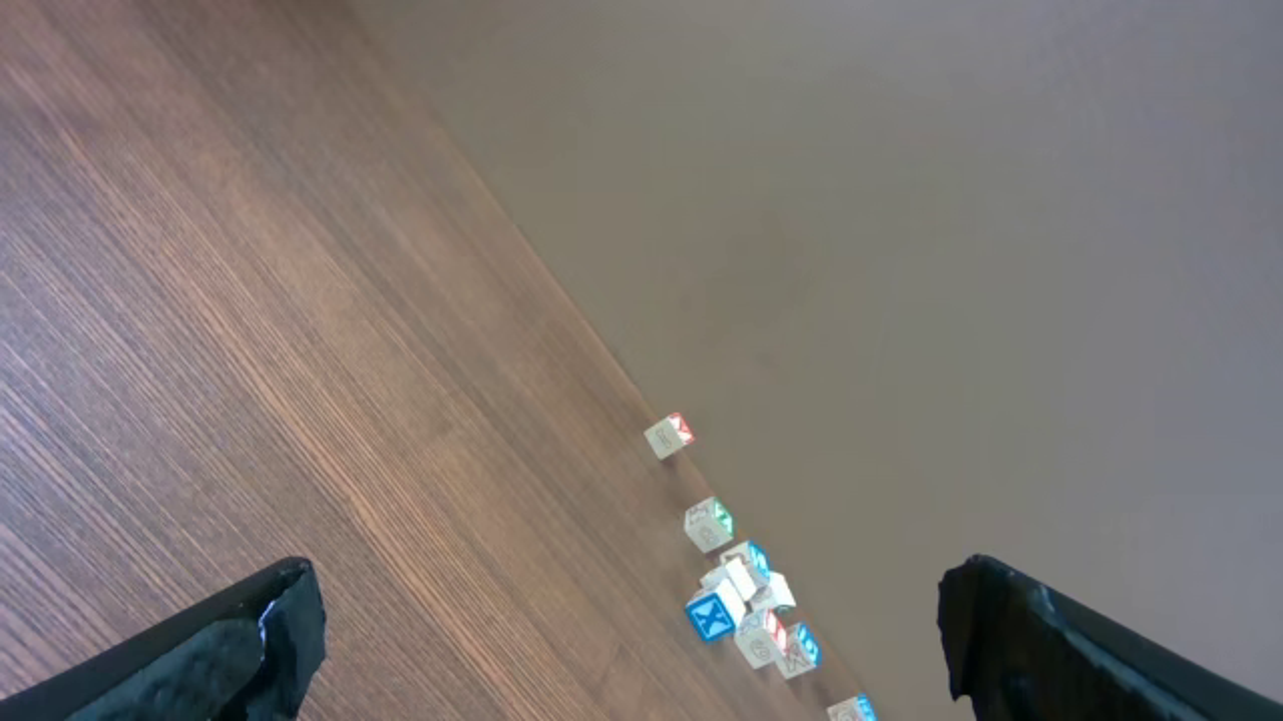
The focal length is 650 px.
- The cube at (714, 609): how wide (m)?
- Approximately 0.039 m.
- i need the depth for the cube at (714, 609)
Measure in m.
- Approximately 0.466 m.
